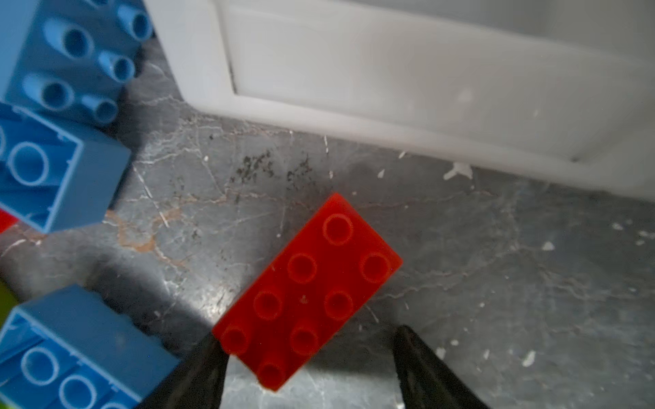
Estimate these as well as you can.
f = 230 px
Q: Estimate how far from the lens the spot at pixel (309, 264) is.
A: 74 mm
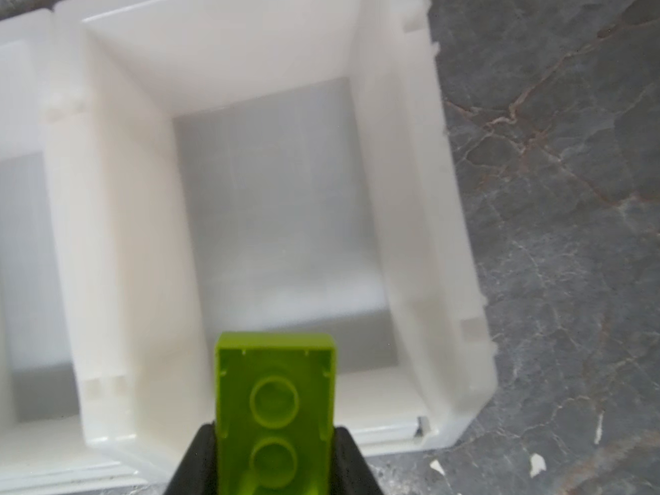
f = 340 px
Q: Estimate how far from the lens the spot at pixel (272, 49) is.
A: 142 mm
